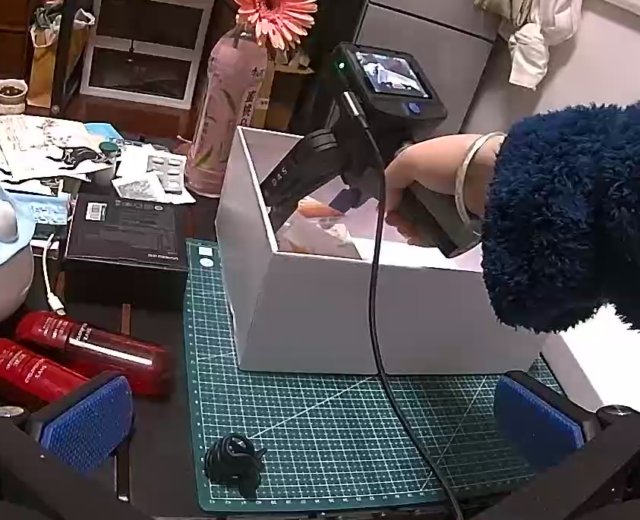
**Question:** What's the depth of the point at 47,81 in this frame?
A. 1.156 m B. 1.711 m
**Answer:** B

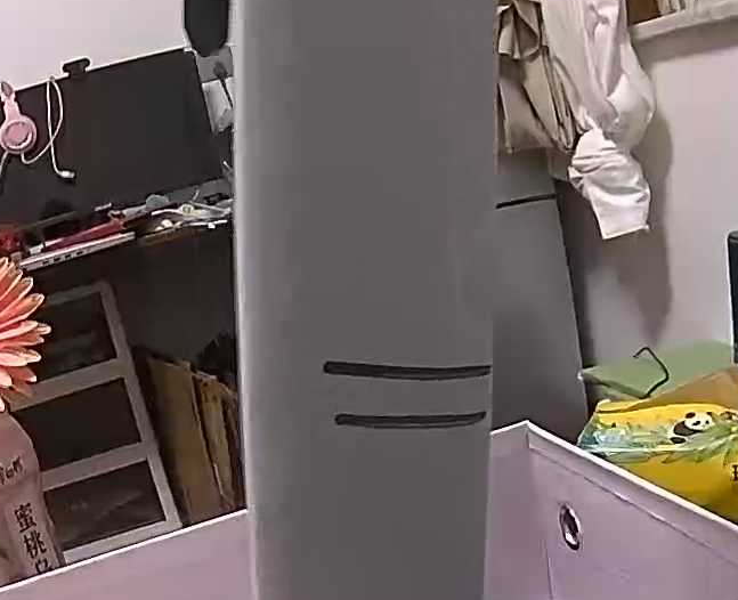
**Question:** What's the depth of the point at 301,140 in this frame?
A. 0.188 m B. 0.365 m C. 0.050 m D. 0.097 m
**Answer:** D

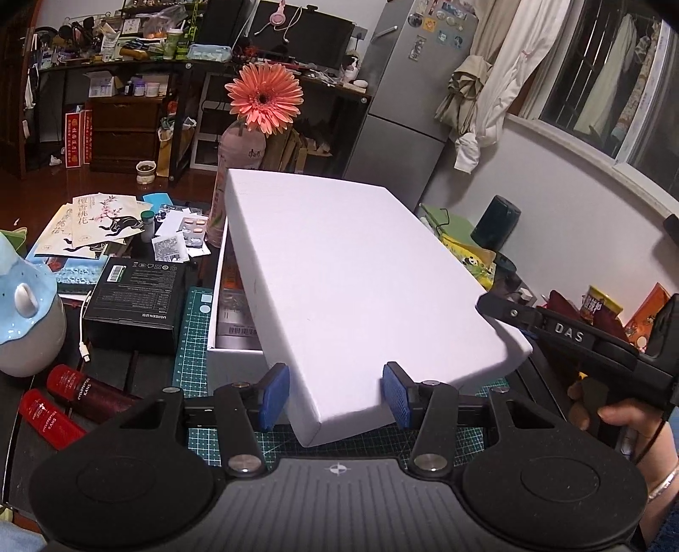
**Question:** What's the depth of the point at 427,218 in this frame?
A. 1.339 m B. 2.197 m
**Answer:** A

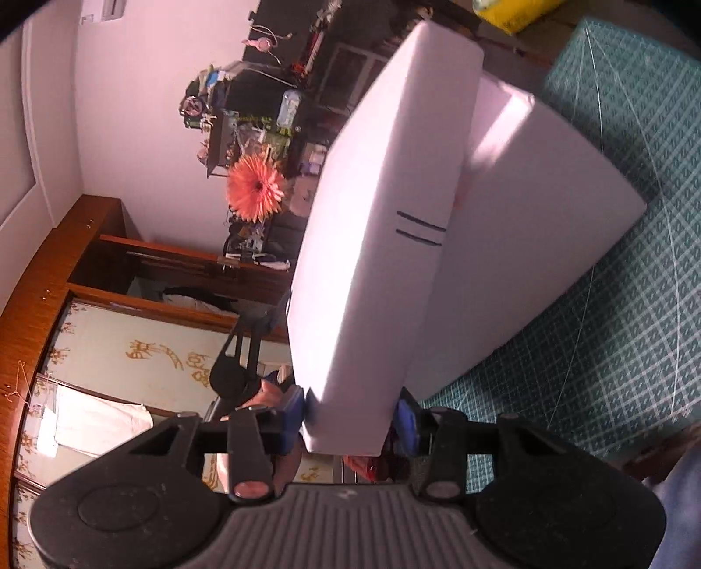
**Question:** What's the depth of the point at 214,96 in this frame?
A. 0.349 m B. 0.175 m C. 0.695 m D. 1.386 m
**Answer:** D

